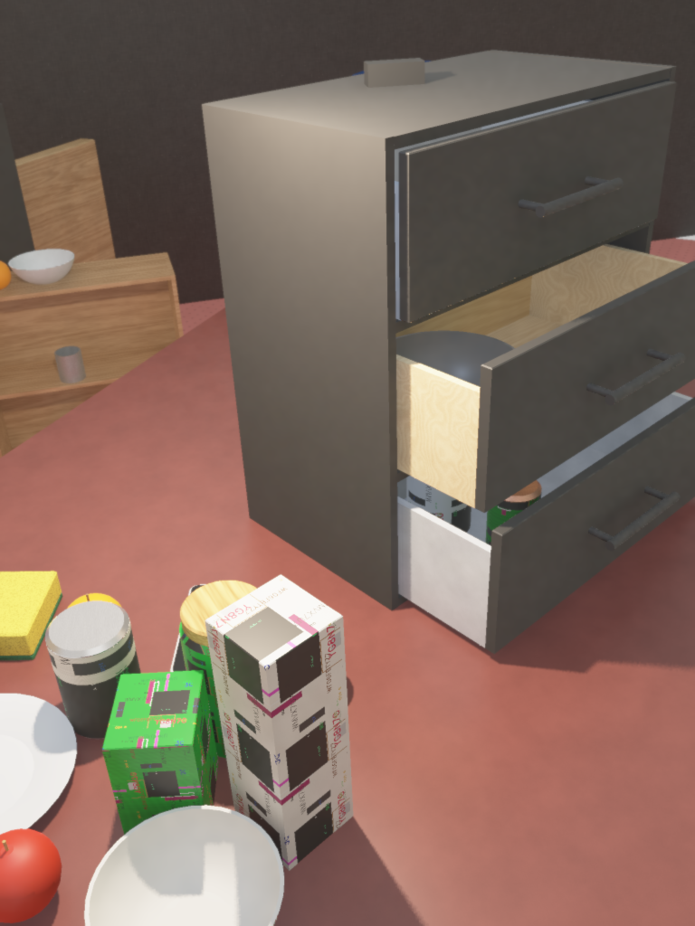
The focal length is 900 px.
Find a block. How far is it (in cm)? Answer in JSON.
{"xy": [394, 72], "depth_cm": 91.8}
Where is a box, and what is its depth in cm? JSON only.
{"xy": [160, 745], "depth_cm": 67.8}
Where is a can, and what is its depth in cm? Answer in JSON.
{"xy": [90, 662], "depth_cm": 77.9}
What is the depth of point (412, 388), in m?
0.831
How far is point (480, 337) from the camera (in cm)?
100.2
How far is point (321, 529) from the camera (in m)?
1.012
